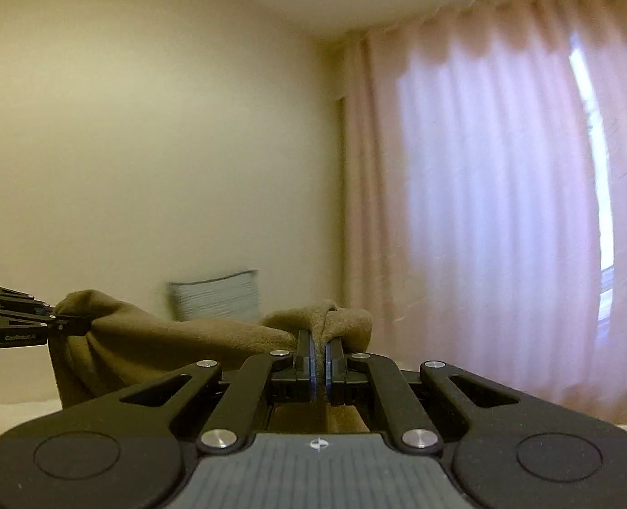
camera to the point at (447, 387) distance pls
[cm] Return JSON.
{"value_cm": 7.5}

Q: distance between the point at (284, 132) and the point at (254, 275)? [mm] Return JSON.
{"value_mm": 778}

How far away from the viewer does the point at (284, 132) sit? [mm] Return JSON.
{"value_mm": 1702}

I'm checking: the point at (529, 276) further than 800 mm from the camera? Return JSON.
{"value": true}

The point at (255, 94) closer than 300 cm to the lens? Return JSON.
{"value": true}

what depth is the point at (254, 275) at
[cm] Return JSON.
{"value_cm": 147.0}

